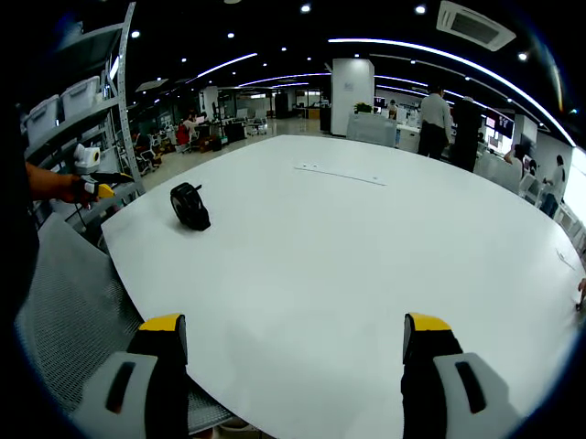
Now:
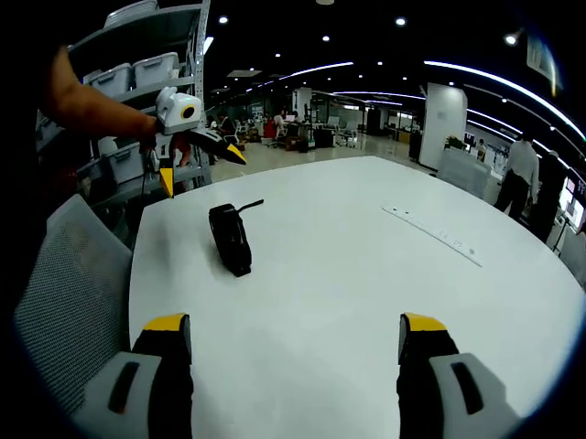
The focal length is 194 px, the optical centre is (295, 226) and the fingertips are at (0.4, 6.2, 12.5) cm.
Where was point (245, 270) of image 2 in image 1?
[206, 224]
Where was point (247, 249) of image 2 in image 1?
[205, 210]
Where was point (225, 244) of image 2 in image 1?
[188, 211]
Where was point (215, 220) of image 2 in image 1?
[178, 196]
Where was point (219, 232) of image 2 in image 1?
[183, 203]
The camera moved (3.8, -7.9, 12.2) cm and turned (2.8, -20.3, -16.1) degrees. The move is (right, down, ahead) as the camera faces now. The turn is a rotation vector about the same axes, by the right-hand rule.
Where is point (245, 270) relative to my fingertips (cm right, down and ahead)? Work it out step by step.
In image 1: (206, 224)
Lens distortion: too large to triangulate
Estimated depth ≈ 27.5 cm
Right of the camera ≈ -7.4 cm
Down from the camera ≈ 6.5 cm
From the fingertips = (right, down, depth) − fingertips = (-7.4, 6.5, 27.5) − (0.4, 6.2, 12.5) = (-7.8, 0.3, 15.0) cm
Between the fingers? no
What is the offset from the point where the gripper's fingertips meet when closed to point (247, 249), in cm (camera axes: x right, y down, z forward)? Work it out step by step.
In image 1: (205, 210)
Lens distortion: too large to triangulate
Estimated depth ≈ 27.8 cm
Right of the camera = (x − centre x) × depth ÷ focal length = (247 − 295) × 27.8 ÷ 194 = -6.9 cm
Down from the camera = (y − centre y) × depth ÷ focal length = (249 − 226) × 27.8 ÷ 194 = 3.3 cm
From the fingertips = (right, down, depth) − fingertips = (-6.9, 3.3, 27.8) − (0.4, 6.2, 12.5) = (-7.3, -2.9, 15.3) cm
Between the fingers? no
